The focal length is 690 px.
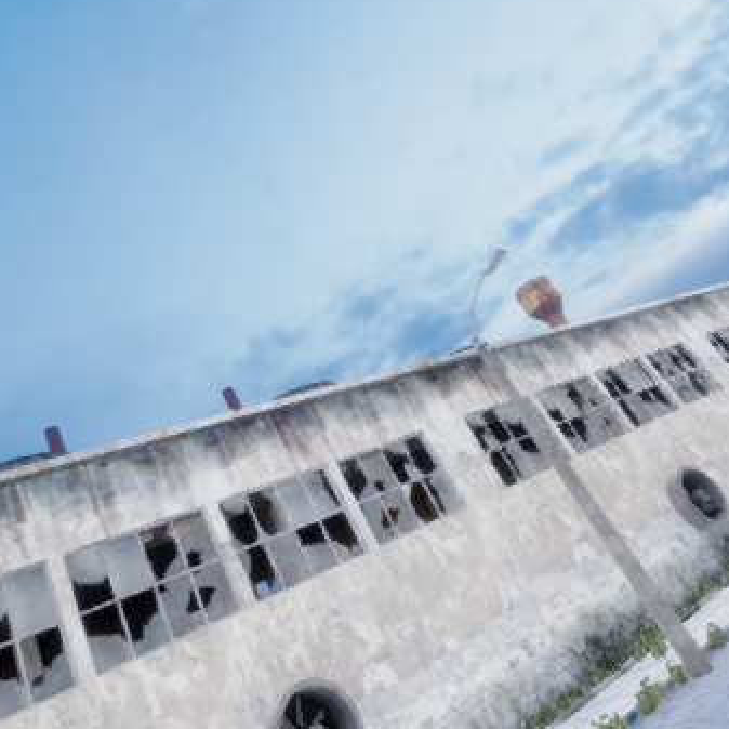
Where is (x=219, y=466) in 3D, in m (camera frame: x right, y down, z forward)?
(-4.05, 2.67, 19.08)

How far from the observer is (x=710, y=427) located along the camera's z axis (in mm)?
32527

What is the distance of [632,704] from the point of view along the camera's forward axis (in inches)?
726

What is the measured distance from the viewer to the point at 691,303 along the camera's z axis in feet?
126

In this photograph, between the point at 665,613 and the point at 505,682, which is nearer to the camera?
the point at 665,613

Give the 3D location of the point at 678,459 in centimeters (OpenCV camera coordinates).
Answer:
(1175, 334, 3001)

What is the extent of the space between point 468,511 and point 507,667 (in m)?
4.14

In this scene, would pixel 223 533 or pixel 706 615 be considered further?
pixel 706 615

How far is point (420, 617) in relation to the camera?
65.9 ft

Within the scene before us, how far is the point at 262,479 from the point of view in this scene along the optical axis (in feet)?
64.3

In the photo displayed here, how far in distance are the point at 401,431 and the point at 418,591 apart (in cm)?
482

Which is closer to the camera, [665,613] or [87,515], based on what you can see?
[87,515]

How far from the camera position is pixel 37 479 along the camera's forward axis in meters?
16.3

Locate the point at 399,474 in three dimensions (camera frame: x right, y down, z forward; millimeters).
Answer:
(1630, 6183, 43324)

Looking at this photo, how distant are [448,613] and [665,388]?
16901mm

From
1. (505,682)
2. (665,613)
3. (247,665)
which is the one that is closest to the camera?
(247,665)

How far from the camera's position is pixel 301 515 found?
39.0 meters

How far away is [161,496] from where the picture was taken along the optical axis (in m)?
17.8

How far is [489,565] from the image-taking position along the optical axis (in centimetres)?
2225

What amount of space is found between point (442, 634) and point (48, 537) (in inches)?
414

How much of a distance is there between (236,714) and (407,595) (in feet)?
18.7

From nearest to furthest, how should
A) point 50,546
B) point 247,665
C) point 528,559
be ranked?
point 50,546 → point 247,665 → point 528,559

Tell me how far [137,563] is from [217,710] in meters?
15.6
